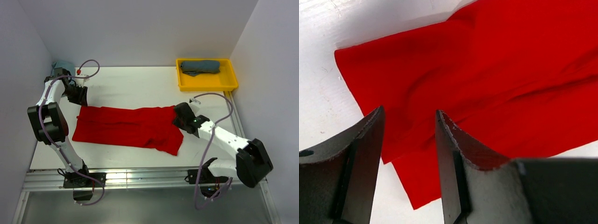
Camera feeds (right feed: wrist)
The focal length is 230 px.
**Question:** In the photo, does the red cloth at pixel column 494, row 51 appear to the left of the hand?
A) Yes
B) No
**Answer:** B) No

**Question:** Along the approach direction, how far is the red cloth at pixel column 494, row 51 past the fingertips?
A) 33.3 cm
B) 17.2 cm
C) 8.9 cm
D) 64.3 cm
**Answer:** C) 8.9 cm

